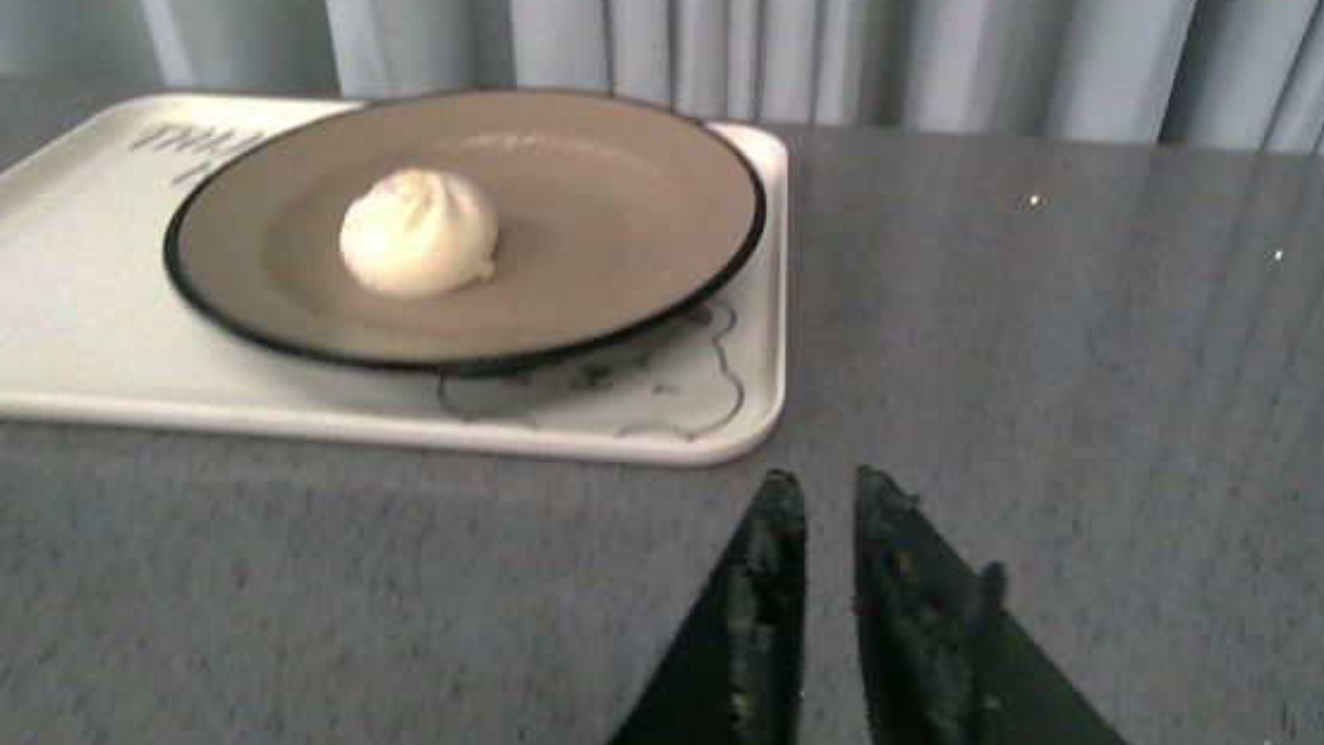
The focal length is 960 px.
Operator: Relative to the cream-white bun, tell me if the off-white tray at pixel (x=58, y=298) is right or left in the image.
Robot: left
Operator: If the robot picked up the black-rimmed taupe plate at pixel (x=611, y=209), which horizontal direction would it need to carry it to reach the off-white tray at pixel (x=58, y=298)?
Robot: left
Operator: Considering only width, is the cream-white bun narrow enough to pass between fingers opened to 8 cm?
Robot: yes
